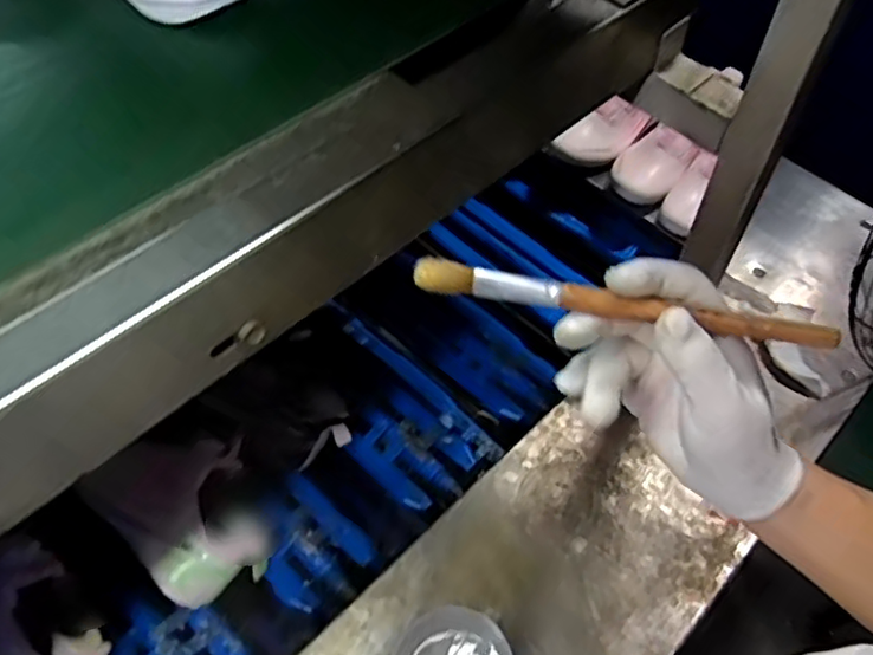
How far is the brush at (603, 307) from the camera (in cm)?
32.2
